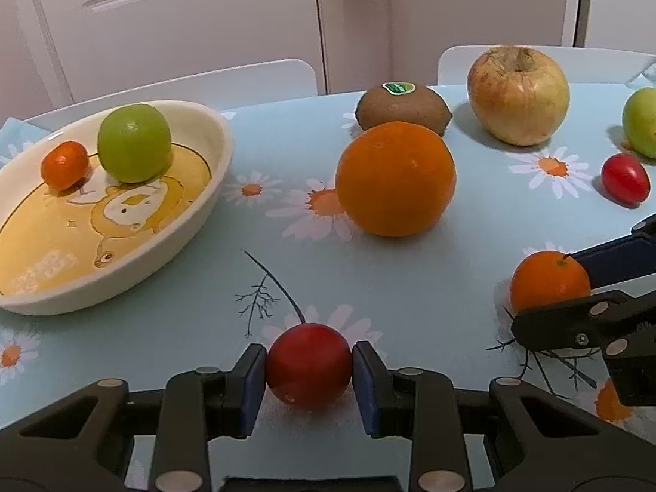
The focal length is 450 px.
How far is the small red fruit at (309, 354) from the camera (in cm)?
15.3
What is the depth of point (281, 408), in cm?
16.7
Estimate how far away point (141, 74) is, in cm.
113.3
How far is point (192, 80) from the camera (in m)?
0.328
